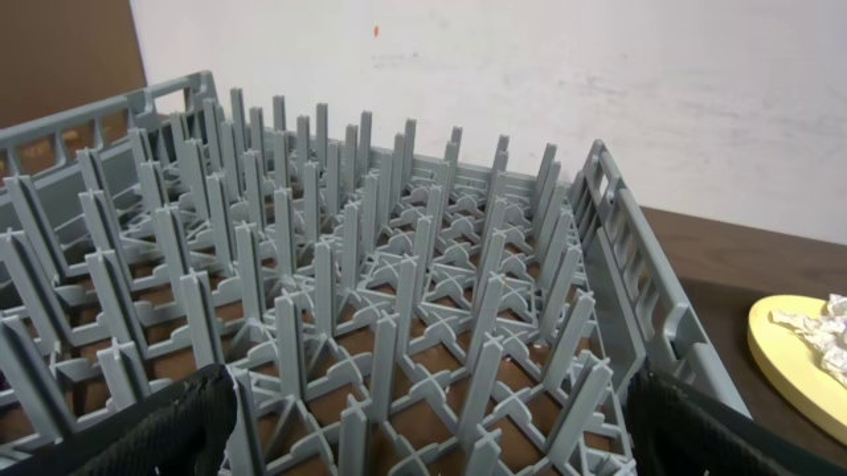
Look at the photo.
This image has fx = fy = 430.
The gap from the gripper tips to the dish rack seen at column 372, row 302 is around 24.8 cm.
